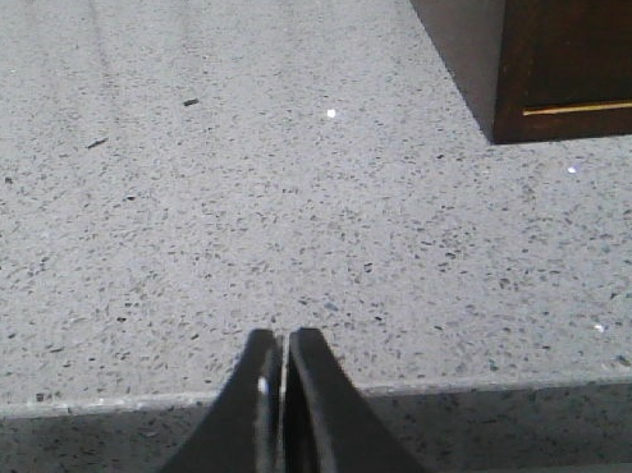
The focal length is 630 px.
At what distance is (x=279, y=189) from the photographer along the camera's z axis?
251 millimetres

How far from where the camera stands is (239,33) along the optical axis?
0.393 metres

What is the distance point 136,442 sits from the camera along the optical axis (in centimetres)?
18.1

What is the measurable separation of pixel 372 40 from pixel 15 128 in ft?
0.666

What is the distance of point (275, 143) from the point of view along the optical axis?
0.917 feet

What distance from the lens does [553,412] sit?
0.177m

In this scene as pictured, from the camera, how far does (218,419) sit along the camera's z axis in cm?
8.3

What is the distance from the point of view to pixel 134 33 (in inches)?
16.11

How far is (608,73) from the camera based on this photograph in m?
0.250

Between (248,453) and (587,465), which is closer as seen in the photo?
(248,453)

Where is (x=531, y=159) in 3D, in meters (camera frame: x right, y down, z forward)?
(0.085, -0.031, 0.254)

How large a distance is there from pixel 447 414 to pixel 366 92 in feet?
0.596

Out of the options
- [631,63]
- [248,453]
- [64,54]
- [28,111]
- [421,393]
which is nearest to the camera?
[248,453]

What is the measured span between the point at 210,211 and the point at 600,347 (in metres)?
0.139

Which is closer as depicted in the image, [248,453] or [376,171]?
[248,453]

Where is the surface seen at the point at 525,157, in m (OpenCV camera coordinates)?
(0.083, -0.032, 0.255)

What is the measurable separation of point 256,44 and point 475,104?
6.07 inches

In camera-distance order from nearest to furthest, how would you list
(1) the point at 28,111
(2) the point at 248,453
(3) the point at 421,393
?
(2) the point at 248,453 < (3) the point at 421,393 < (1) the point at 28,111

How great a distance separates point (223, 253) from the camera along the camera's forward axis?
222 mm

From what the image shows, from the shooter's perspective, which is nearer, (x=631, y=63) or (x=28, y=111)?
(x=631, y=63)

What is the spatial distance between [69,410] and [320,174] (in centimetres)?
13.0

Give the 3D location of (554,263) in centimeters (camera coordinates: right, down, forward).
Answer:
(7.6, 0.8, 20.7)
